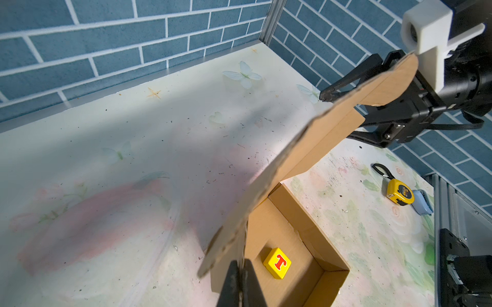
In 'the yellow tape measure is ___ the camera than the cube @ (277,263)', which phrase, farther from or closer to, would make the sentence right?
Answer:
Farther from
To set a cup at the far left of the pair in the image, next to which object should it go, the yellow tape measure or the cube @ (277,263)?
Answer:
The cube
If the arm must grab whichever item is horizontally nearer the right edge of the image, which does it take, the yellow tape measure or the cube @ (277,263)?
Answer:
The yellow tape measure
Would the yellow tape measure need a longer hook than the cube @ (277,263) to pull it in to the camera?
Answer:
Yes
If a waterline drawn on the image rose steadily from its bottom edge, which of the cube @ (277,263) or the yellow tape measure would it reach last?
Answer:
The yellow tape measure
